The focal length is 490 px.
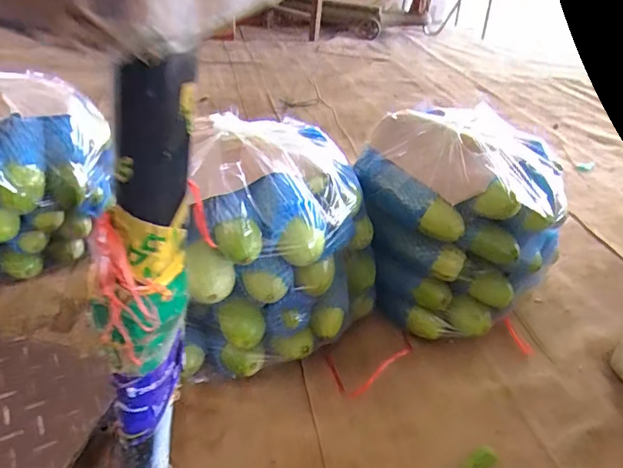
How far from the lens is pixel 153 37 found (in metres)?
0.146

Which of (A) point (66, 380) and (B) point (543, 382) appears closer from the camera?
(A) point (66, 380)

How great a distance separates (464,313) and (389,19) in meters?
2.150

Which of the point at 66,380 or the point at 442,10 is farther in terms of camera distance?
the point at 442,10

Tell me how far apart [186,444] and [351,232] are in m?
0.343

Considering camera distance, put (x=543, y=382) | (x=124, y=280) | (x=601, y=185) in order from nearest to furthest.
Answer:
1. (x=124, y=280)
2. (x=543, y=382)
3. (x=601, y=185)

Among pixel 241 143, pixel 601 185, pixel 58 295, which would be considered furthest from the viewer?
pixel 601 185

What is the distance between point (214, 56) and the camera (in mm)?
1927

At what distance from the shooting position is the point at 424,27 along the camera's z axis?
2.651m

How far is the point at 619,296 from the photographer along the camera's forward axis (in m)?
0.927

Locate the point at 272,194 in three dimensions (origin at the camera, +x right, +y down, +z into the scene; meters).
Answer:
(-0.047, -0.048, 0.603)

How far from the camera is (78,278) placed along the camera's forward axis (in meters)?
0.852

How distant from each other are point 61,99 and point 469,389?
2.566ft

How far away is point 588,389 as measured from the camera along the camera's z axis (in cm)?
72.9

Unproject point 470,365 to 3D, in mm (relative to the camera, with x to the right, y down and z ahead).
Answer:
(243, 201, 757)

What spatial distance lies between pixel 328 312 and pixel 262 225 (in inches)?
6.24

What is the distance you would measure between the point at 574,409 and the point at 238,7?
717 mm

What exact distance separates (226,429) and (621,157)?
4.730 feet

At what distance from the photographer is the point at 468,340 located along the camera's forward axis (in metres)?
0.796

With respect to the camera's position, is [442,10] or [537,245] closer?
[537,245]

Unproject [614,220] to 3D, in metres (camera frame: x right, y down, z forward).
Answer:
(0.700, -0.031, 1.143)

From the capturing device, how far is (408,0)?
2.492 m

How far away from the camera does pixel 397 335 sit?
2.410 feet
